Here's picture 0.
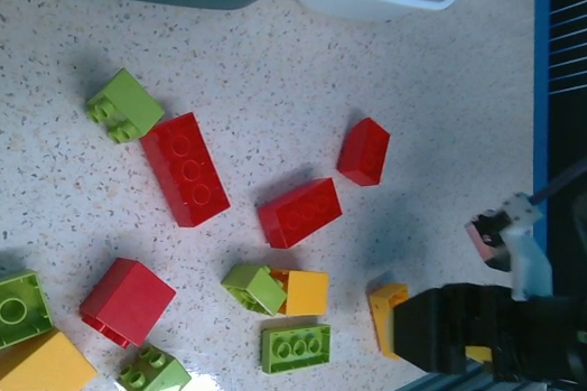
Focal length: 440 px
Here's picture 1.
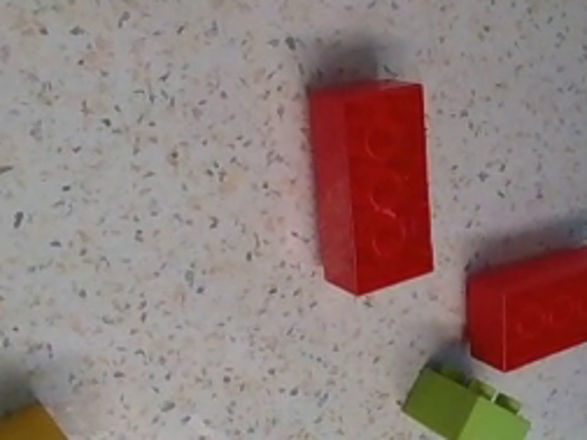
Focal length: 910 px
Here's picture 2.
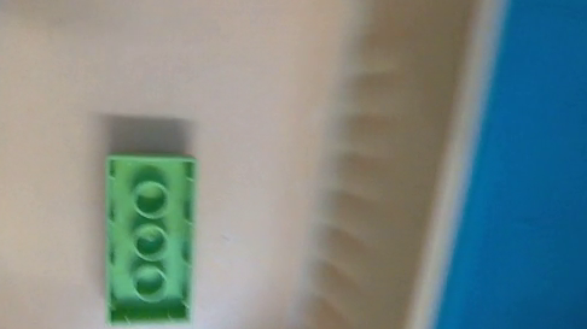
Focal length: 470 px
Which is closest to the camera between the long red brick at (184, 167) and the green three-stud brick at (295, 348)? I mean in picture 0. The long red brick
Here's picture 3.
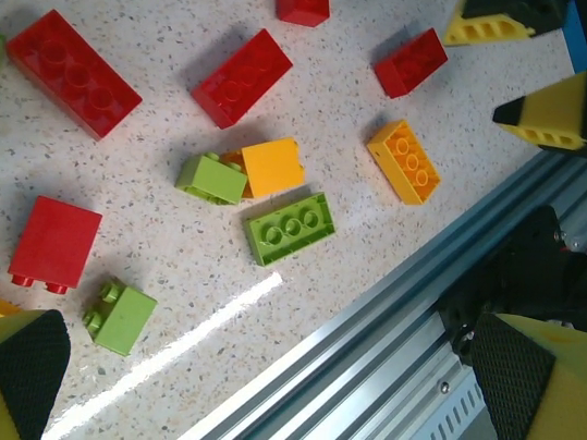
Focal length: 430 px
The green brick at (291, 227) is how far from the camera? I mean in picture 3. 11.7 in
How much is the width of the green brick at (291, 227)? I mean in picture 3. 1.3 in
